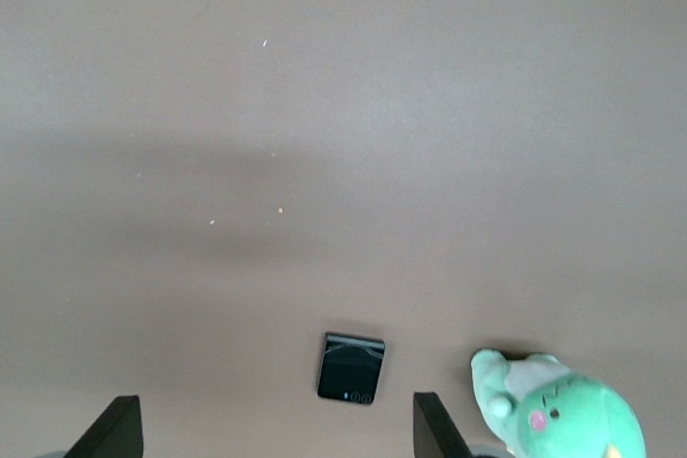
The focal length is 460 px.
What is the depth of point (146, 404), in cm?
58.6
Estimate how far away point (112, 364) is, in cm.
57.5
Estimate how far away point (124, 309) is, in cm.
55.9
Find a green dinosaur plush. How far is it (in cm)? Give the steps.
Pixel: (563, 422)
Opposite edges: (485, 418), (637, 420)
Apparent span = sqrt((637 - 485)^2 + (420 - 418)^2) = 152 px
Physical span ≈ 14.5 cm
Distance from the camera = focal length * physical span / apparent span = 460 * 14.5 / 152 = 43.9 cm
